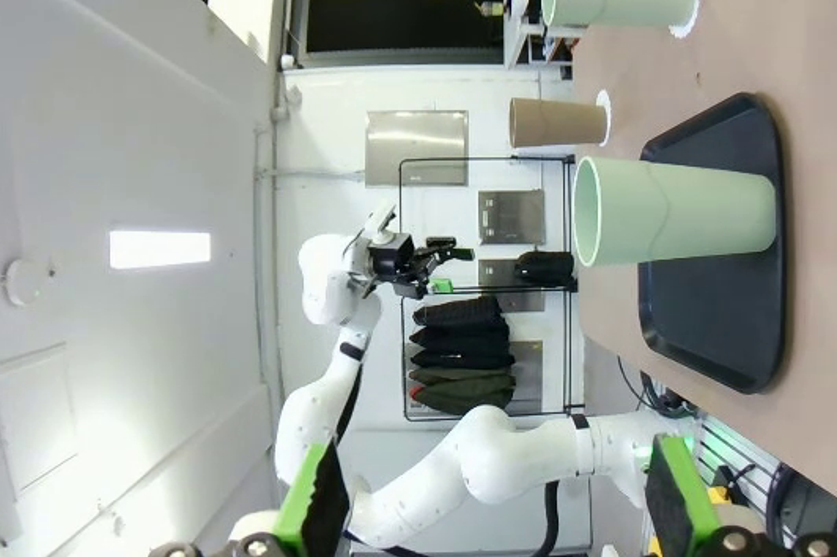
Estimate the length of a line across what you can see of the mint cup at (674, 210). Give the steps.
Real size ≈ 7.2 cm
Opposite edges: (674, 165), (674, 258)
Size in pixels = 258 − 165 = 93 px
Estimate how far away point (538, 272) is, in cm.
397.6
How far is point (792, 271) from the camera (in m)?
0.405
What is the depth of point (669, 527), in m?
0.110
